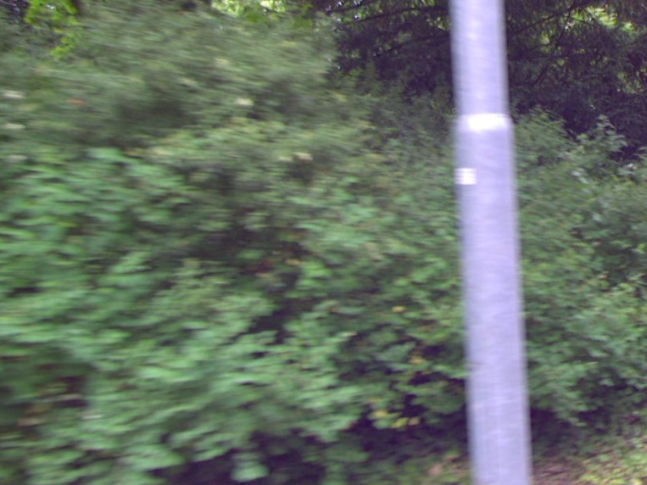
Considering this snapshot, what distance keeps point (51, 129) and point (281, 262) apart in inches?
39.5

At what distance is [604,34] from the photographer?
35.9ft

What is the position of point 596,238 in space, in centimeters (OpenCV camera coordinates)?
(159, -2, 471)

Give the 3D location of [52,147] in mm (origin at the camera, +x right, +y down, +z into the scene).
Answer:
(-1013, -354, 3454)

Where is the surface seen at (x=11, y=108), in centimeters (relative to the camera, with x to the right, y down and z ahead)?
(-127, -54, 378)

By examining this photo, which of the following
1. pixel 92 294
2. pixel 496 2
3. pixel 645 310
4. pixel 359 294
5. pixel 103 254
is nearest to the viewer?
pixel 496 2

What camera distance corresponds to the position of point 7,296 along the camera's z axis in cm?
307

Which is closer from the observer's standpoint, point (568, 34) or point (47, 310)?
point (47, 310)

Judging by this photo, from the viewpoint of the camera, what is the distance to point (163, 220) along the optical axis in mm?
3253

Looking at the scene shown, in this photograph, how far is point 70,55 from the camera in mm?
3625

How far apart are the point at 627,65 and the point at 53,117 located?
410 inches

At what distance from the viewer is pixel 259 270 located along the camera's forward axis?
3.40m

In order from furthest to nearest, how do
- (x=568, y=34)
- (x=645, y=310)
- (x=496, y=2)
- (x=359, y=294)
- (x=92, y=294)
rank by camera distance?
(x=568, y=34) → (x=645, y=310) → (x=359, y=294) → (x=92, y=294) → (x=496, y=2)

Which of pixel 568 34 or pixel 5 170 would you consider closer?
pixel 5 170

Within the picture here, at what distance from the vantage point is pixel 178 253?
10.8 feet

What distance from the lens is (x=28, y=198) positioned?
10.3ft

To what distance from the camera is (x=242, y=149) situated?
3181 millimetres

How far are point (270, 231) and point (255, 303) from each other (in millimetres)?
283

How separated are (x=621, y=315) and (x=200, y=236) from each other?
254 centimetres

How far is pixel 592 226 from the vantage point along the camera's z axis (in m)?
4.35

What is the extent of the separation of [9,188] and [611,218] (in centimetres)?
297

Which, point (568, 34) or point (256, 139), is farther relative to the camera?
point (568, 34)

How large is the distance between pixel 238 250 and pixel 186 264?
0.42 m
